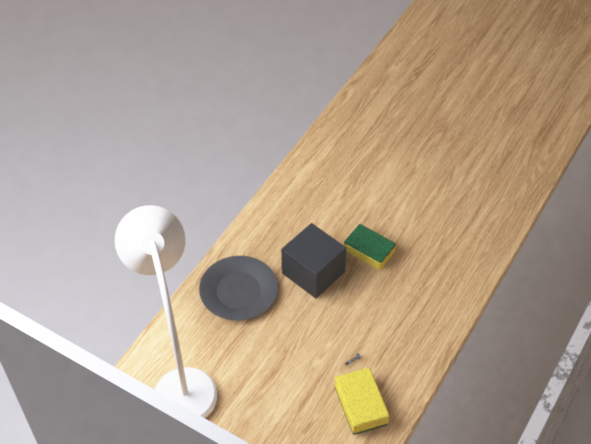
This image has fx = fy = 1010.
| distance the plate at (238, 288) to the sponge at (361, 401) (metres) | 0.4 |
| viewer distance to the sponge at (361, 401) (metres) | 1.8 |
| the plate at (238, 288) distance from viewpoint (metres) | 2.0 |
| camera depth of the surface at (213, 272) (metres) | 2.0 |
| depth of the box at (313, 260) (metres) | 2.0 |
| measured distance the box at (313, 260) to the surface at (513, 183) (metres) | 0.5 |
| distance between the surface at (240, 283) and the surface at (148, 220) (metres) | 0.3 |
